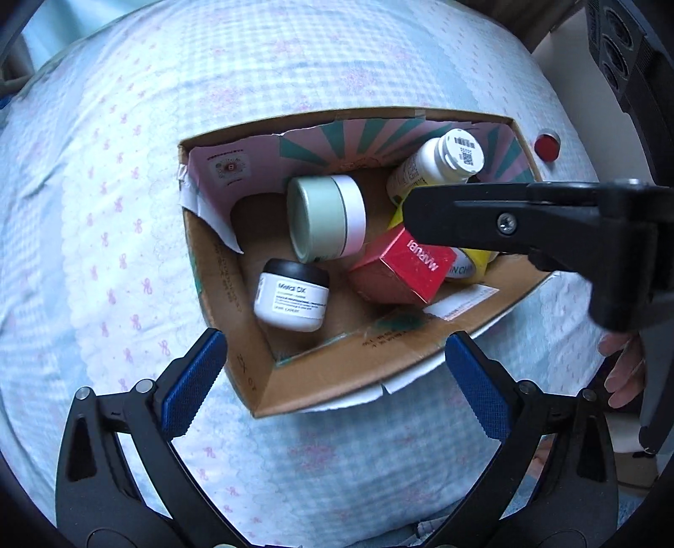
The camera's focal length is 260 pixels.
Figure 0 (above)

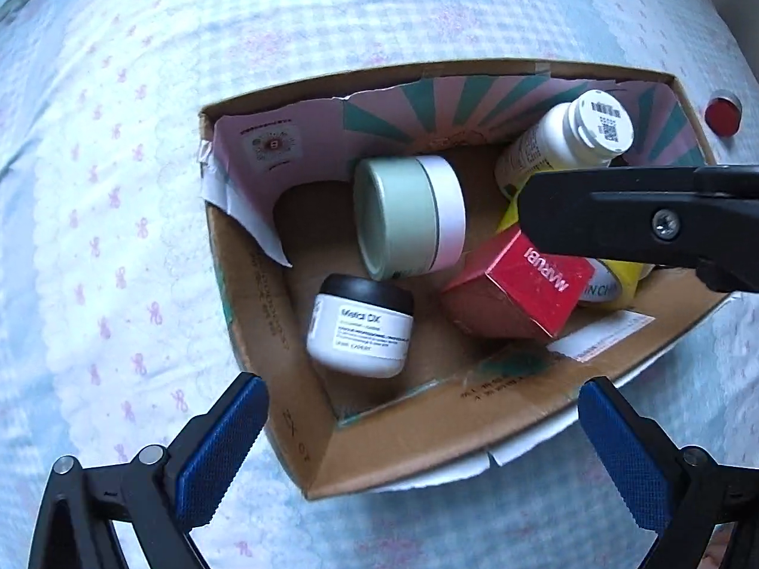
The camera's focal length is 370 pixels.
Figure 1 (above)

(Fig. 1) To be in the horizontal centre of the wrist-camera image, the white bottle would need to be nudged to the left.
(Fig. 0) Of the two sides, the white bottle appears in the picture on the right.
